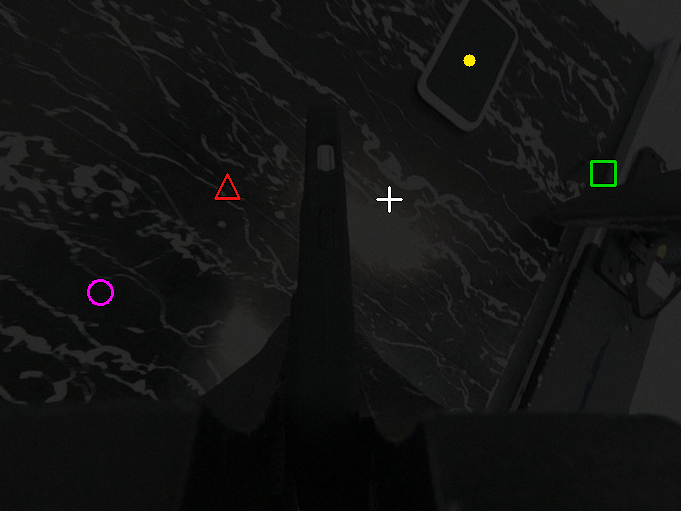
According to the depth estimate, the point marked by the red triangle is 0.38 m from the camera.
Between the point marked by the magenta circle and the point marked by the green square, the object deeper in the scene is the point marked by the green square.
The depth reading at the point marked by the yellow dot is 0.49 m.
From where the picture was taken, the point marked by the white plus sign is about 0.43 m away.
